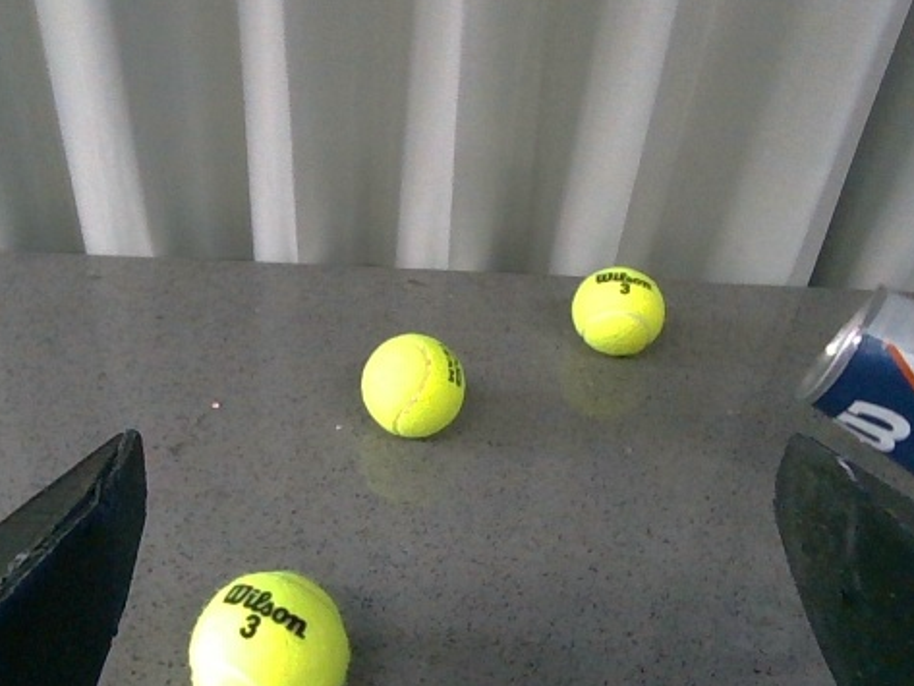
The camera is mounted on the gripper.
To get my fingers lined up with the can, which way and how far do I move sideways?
Right 21.1 centimetres
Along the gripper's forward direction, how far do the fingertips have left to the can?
18.4 centimetres
